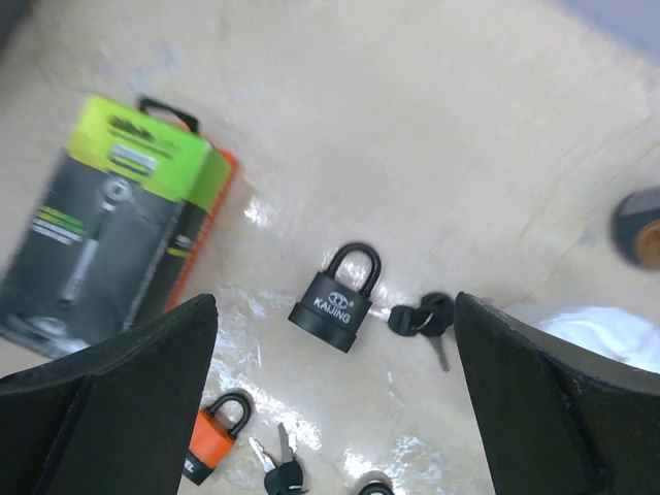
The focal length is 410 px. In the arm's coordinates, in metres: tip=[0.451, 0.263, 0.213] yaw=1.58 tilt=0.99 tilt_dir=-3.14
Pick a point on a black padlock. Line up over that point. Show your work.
Black padlock: at (331, 309)
Spot straight below the gripper: (335, 300)
Gap right in the picture ≈ -0.003 m
Gap up in the picture ≈ -0.007 m
Picture right, in the arm's axes = (cos(yaw), sin(yaw)) = (cos(1.58), sin(1.58)) = (-0.009, 1.000)
Picture up, in the arm's axes = (-sin(yaw), cos(yaw)) = (-1.000, -0.009)
Move = gap right · picture right + gap up · picture up = -0.003 · (-0.009, 1.000) + (-0.007) · (-1.000, -0.009) = (0.007, -0.003) m
Target = tip + move = (0.451, 0.263) + (0.007, -0.003) = (0.458, 0.260) m
Length of the move = √(0.007² + (-0.003)²) = 0.008 m
Lined up already (within 0.02 m)? 0.008 < 0.02, so yes
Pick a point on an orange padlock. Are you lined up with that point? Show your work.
Orange padlock: at (211, 442)
Spot straight below the gripper: (335, 300)
Gap right in the picture ≈ -0.099 m
Gap up in the picture ≈ -0.114 m
Picture right, in the arm's axes = (cos(yaw), sin(yaw)) = (cos(1.58), sin(1.58)) = (-0.009, 1.000)
Picture up, in the arm's axes = (-sin(yaw), cos(yaw)) = (-1.000, -0.009)
Move = gap right · picture right + gap up · picture up = -0.099 · (-0.009, 1.000) + (-0.114) · (-1.000, -0.009) = (0.115, -0.098) m
Target = tip + move = (0.451, 0.263) + (0.115, -0.098) = (0.566, 0.165) m
Length of the move = √(0.115² + (-0.098)²) = 0.151 m
Lined up (within 0.02 m)? 0.151 ≥ 0.02, so no
